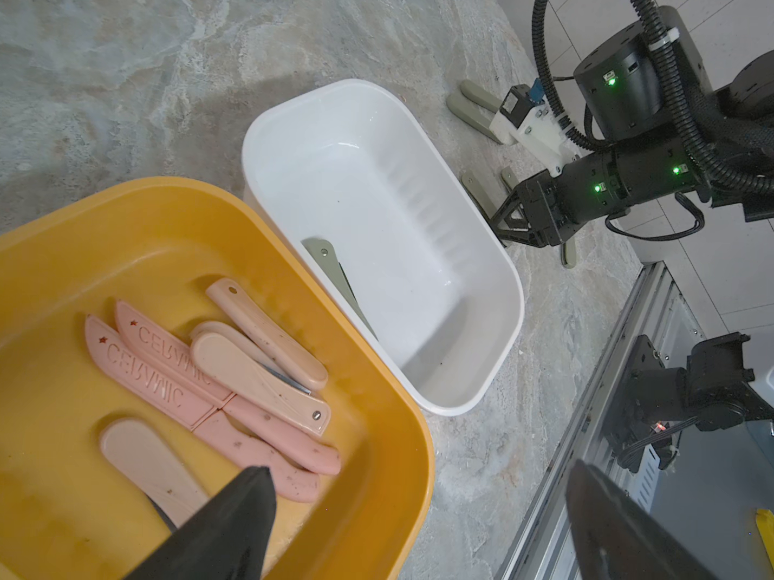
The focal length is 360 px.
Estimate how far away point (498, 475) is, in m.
0.339
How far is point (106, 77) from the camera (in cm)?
24.5
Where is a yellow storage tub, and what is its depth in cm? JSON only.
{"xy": [27, 504], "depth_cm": 16.8}
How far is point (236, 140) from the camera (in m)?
0.284
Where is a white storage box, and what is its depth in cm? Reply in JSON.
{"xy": [349, 175], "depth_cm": 33.1}
